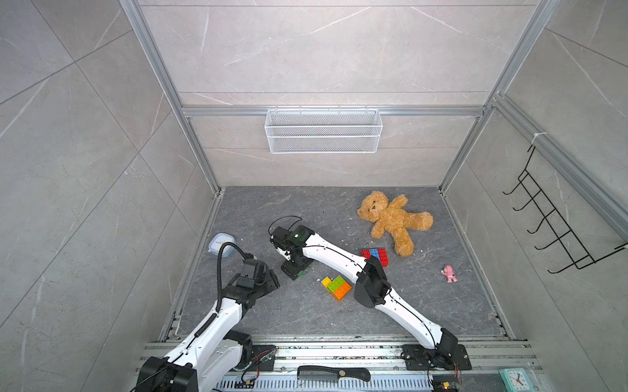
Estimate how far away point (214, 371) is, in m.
0.527
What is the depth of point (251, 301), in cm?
63.2
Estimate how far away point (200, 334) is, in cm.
47.3
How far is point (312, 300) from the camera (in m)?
0.872
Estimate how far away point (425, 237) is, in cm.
104.8
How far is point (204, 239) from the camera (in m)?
1.063
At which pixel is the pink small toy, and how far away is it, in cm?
(447, 270), 91.9 cm
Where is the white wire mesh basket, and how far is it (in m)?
(356, 134), 0.900 m
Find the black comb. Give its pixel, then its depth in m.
(305, 371), 0.727 m
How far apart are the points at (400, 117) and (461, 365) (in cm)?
90.0
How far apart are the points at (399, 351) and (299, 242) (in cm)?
48.7
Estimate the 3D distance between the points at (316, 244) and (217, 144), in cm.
71.9
